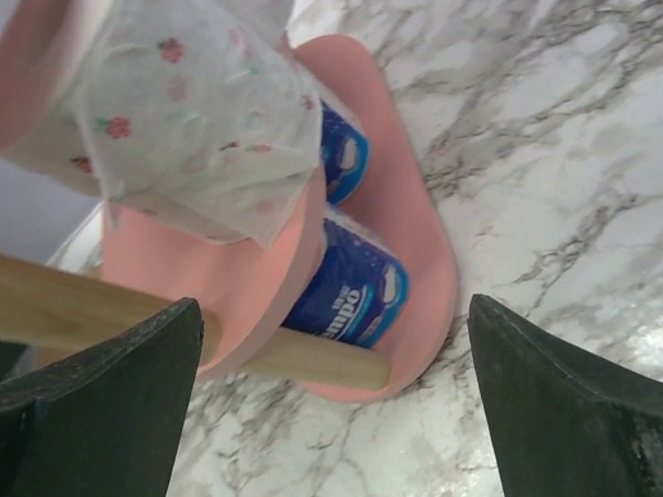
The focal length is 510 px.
Question: Assuming grippers parked at each side edge of the image and the closer one picks things up, will the right gripper pick up the marble?
Answer: Yes.

Question: If a detector's box for the roll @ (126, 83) landed squarely on the marble, is the box displaced to the left or right of where it belongs?
Answer: Right.

Question: Scanning the camera image from right to left, does the roll show up earlier than the gripper?
Answer: No.

Question: If pixel size alone were used to judge real size, would that method underestimate or overestimate the roll relative to the marble?
Answer: Overestimate.

